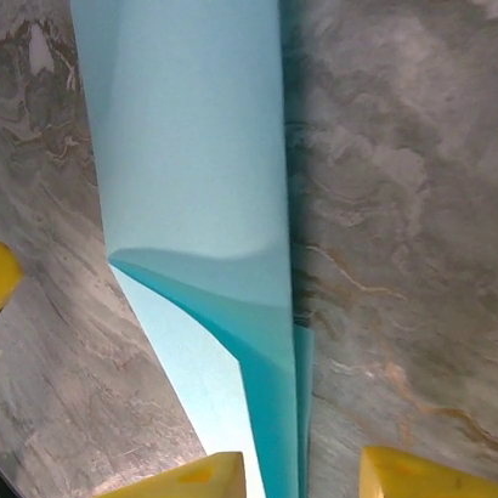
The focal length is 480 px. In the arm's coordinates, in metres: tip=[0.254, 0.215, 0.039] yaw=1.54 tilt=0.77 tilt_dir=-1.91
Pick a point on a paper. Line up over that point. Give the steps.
Paper: at (181, 73)
Going straight down, the gripper lands at: (376, 423)
Gap right in the image ≈ -0.061 m
Gap up in the image ≈ 0.086 m
Image right, in the arm's axes = (cos(yaw), sin(yaw)) = (cos(1.54), sin(1.54)) = (0.031, 1.000)
Image up, in the arm's axes = (-sin(yaw), cos(yaw)) = (-1.000, 0.031)
Move = gap right × image right + gap up × image up = -0.061 × (0.031, 1.000) + 0.086 × (-1.000, 0.031) = (-0.088, -0.058) m
New position = tip + move = (0.254, 0.215) + (-0.088, -0.058) = (0.166, 0.157) m
Length of the move = √((-0.088)² + (-0.058)²) = 0.105 m
Lined up before moving (within 0.02 m)? 0.105 ≥ 0.02, so no
